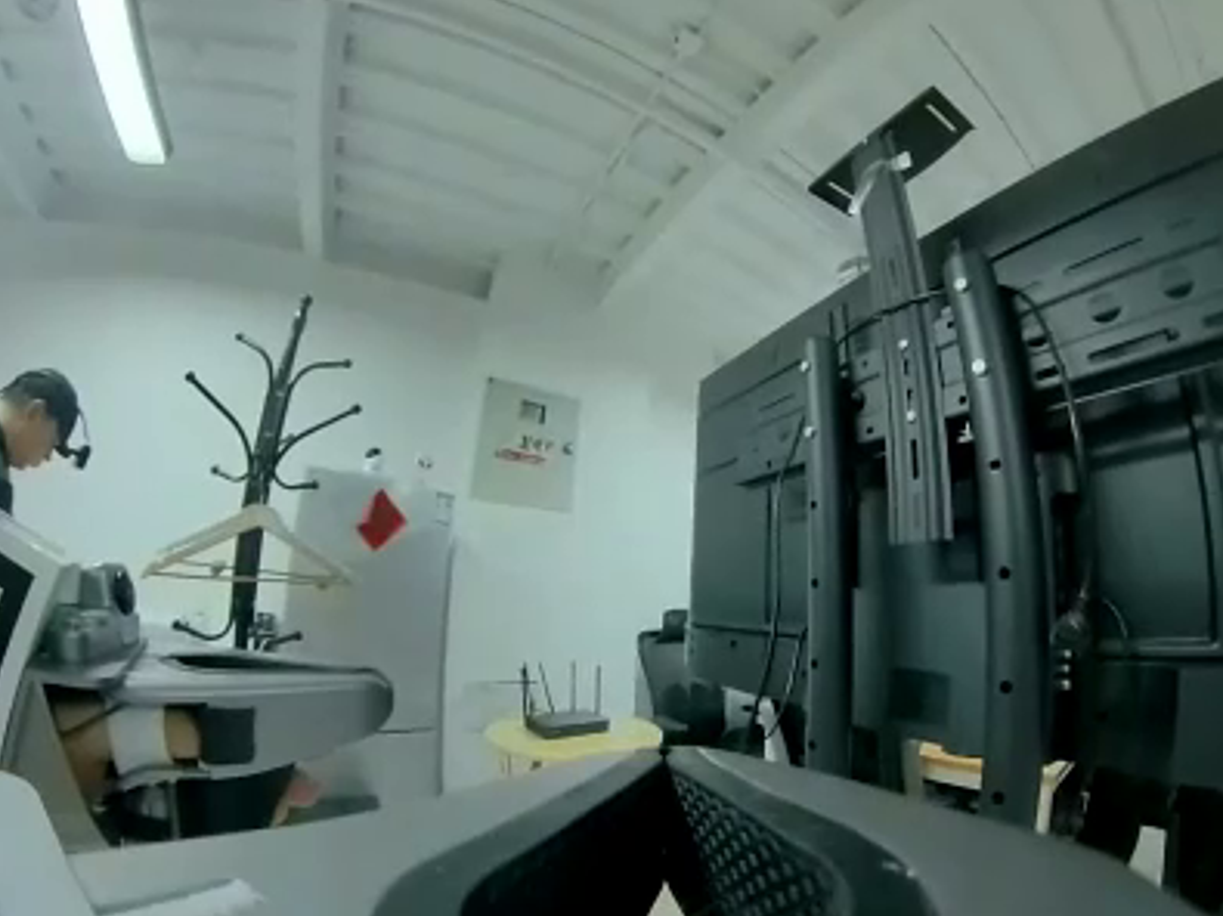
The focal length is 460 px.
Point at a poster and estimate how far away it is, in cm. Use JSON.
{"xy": [524, 459], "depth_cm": 208.7}
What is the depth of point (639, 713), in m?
2.219
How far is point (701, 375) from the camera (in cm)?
288.5
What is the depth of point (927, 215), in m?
1.744
